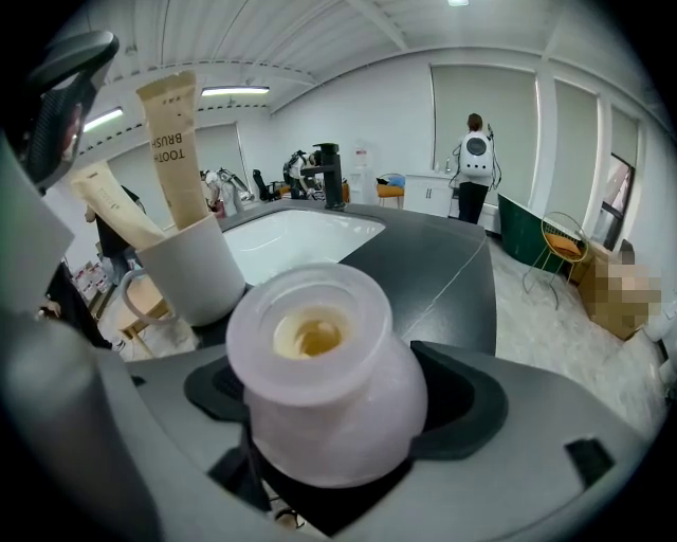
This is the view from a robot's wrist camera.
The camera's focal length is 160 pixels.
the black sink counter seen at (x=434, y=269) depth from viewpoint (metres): 0.18
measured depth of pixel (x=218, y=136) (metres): 2.84
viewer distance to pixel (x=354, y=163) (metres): 2.61
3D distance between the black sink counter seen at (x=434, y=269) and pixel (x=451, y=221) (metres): 0.21
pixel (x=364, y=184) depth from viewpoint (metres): 2.67
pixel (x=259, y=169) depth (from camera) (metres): 3.88
